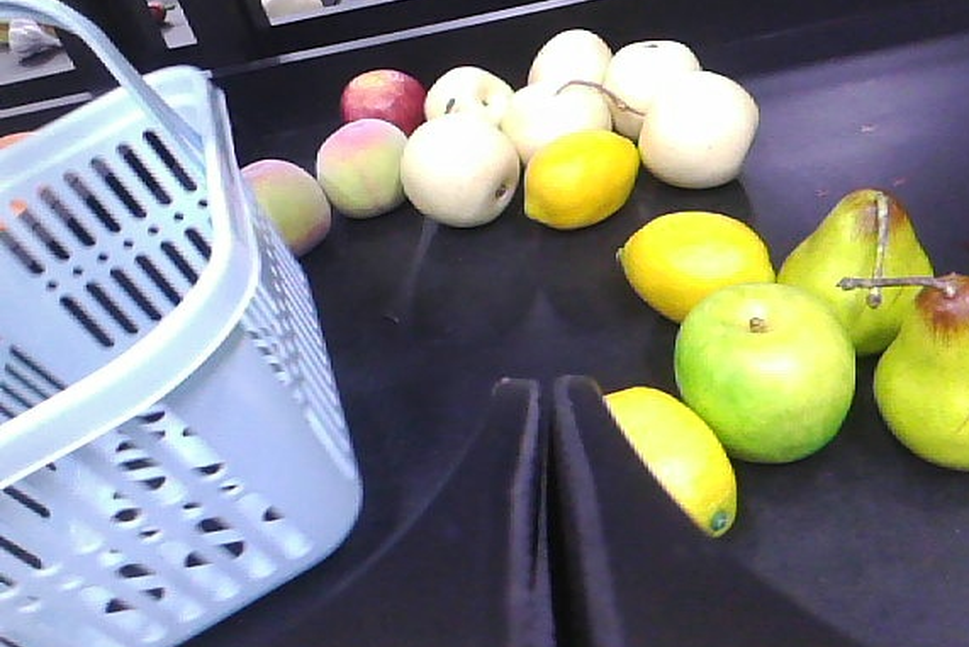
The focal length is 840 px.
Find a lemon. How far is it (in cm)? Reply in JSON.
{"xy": [676, 445], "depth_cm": 35.3}
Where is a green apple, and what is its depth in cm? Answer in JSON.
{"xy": [764, 352], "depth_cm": 36.4}
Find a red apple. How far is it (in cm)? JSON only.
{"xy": [391, 95], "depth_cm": 70.7}
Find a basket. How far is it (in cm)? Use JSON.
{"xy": [179, 474], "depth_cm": 30.0}
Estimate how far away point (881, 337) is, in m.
0.411
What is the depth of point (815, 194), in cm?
56.8
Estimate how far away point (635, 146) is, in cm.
59.3
